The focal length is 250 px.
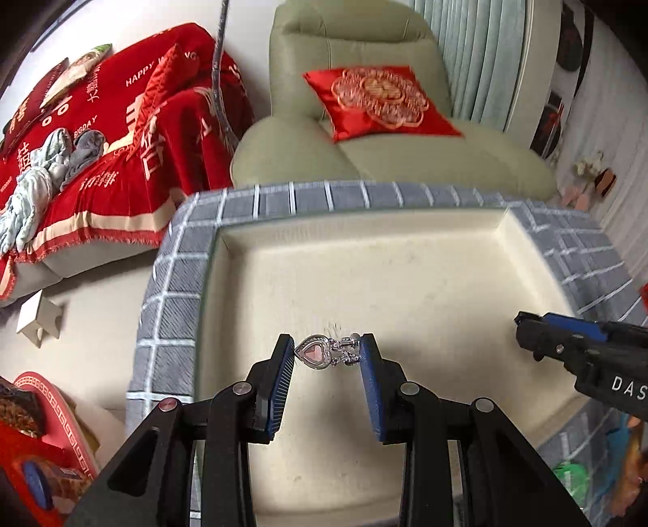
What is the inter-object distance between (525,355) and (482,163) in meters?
0.588

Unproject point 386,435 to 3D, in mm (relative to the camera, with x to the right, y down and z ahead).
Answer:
(17, 45, 60)

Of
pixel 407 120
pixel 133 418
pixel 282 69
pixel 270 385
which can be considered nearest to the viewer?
pixel 270 385

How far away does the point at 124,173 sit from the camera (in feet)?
1.737

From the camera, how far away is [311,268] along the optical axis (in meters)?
0.202

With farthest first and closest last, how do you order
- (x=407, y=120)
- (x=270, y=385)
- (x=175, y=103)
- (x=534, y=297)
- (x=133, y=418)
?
1. (x=407, y=120)
2. (x=175, y=103)
3. (x=534, y=297)
4. (x=133, y=418)
5. (x=270, y=385)

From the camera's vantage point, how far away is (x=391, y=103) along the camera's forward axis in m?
0.591

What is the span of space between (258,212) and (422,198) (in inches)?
7.15

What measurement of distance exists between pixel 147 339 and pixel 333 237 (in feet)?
0.588

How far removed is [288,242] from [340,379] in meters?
0.120

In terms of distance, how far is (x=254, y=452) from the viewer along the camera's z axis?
119 millimetres

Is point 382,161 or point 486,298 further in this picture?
point 382,161

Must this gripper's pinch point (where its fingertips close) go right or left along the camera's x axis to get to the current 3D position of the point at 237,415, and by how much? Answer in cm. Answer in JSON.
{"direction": "left", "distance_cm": 2.6}

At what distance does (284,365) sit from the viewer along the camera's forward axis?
0.295ft

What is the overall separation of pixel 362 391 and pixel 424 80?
1150 millimetres

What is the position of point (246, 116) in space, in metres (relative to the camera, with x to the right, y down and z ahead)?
(-0.397, -0.793, 1.004)

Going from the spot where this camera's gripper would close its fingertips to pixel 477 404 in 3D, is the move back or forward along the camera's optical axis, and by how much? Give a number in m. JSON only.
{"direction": "back", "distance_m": 0.071}

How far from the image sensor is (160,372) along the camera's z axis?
14.3 centimetres

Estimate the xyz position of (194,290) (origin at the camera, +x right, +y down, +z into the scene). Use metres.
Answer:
(-0.110, 0.011, 0.187)

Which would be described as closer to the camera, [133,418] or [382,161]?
[133,418]

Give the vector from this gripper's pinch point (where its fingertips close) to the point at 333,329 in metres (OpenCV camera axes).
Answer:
(0.004, 0.001, 0.039)

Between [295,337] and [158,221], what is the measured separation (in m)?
0.637

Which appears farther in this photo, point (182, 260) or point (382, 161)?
point (382, 161)

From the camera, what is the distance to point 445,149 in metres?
0.548

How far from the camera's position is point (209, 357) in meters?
0.137

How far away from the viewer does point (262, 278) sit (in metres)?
0.195

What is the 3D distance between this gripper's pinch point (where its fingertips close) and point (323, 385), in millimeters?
36
